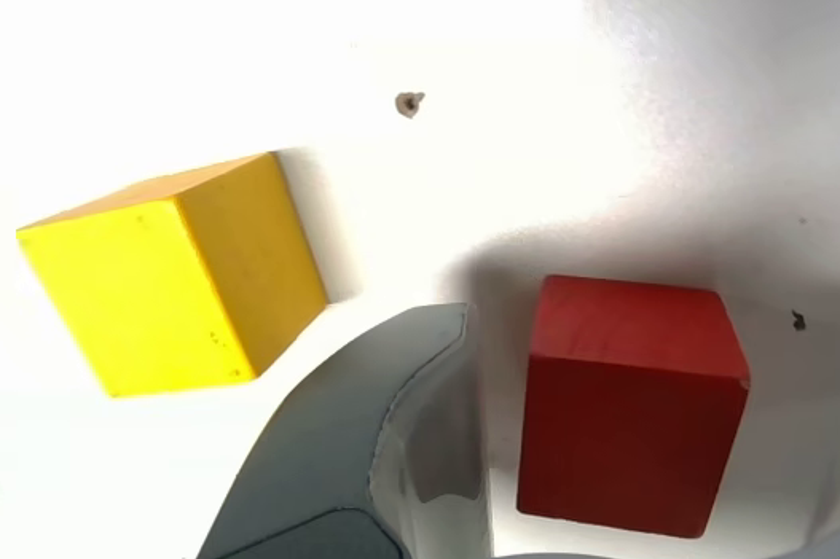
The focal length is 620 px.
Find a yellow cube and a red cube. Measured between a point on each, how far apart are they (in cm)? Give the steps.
Yellow cube: at (182, 282), depth ~ 12.1 cm
Red cube: at (636, 397), depth ~ 11.3 cm
Gap in the image plane ~ 8.9 cm
Depth gap = 12.1 - 11.3 = 0.8 cm
Total distance = sqrt(gap in the image plane**2 + depth gap**2) = sqrt(8.9**2 + 0.8**2) = 8.9 cm
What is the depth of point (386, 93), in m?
0.135
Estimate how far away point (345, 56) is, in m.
0.132
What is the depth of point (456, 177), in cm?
14.1
